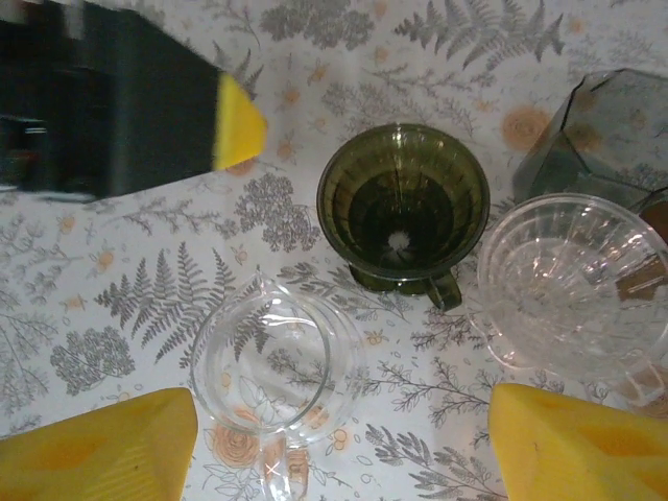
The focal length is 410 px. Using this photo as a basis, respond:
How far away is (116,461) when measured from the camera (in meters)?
0.063

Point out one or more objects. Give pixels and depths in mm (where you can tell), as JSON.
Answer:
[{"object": "clear dripper", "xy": [574, 283]}, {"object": "grey dripper", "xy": [604, 130], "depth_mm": 298}, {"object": "clear glass server", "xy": [273, 350]}, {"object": "dark green glass dripper", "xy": [403, 204]}]

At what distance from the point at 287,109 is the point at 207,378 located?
0.248 metres

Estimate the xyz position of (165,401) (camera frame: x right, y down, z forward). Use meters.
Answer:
(-0.035, 0.031, 0.082)

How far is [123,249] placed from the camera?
1.174ft

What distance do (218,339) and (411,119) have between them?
25.0cm

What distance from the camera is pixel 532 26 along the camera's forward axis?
0.379 metres

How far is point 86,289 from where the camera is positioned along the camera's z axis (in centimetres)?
35.0

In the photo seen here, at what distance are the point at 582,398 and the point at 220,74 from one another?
29.9 centimetres

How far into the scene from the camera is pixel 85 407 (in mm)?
318

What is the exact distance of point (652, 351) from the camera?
0.211 metres

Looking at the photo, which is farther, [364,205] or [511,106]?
[511,106]

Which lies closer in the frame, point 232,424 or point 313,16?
point 232,424

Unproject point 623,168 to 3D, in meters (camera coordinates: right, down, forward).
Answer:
(0.229, -0.065, 0.321)

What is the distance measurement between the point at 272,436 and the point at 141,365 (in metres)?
0.121

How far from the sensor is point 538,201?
241mm

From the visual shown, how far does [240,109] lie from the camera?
0.513ft

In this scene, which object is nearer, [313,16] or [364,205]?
[364,205]
